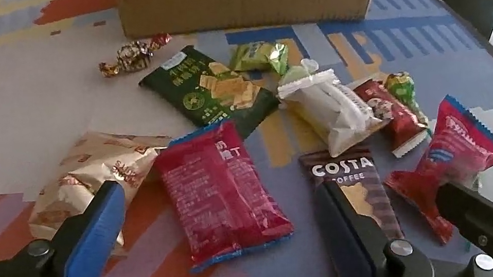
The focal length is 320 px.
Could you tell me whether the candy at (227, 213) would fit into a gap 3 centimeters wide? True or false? false
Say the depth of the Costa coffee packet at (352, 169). 16.8 centimeters
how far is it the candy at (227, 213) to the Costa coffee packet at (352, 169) 7.7 centimeters
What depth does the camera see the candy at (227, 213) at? 14.8 centimeters
